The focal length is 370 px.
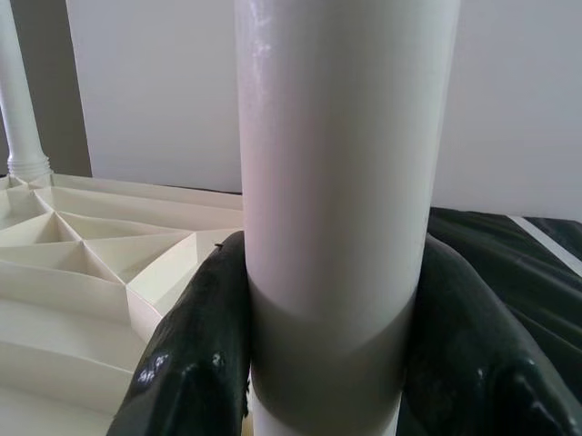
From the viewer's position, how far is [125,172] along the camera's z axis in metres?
0.560

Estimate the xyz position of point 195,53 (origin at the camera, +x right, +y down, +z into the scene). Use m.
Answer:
(-0.133, -0.222, 0.504)

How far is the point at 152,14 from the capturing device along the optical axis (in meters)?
0.494

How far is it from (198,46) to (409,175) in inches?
20.33

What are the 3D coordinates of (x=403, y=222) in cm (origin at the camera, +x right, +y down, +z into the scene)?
(1.8, 0.1, 6.0)

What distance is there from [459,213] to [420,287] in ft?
1.651

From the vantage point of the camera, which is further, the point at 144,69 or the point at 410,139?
the point at 144,69

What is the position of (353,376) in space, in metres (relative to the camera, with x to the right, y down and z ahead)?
(0.011, 0.030, 0.067)

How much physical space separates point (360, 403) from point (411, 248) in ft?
0.106

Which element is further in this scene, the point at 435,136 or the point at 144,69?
the point at 144,69

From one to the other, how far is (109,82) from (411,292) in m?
0.581

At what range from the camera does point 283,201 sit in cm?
6.0

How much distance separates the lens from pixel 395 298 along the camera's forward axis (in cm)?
6.3

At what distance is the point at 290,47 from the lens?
0.179 feet

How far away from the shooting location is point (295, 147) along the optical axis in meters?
0.057

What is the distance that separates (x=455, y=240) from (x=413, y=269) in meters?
0.461

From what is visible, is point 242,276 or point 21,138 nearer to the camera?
point 242,276

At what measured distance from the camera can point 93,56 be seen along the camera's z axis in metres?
0.521

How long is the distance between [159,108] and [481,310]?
54.9 centimetres

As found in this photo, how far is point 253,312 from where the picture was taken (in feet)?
0.233

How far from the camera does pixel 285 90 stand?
5.6 centimetres
